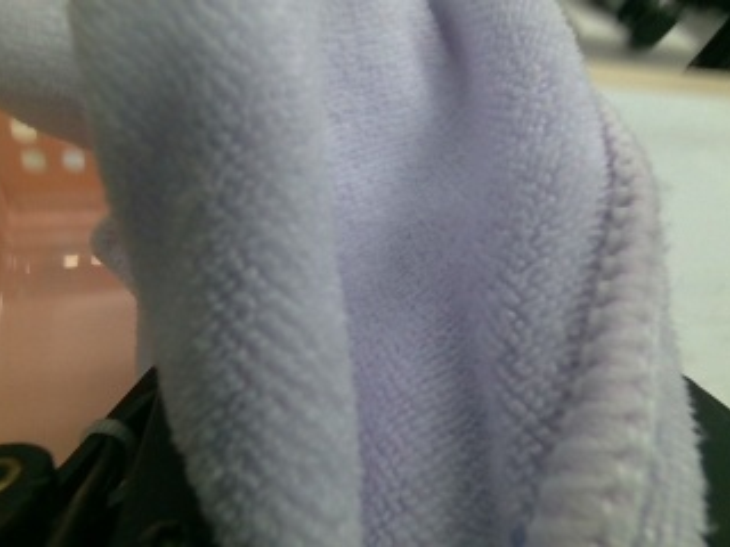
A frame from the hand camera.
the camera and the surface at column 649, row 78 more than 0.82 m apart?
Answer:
No.
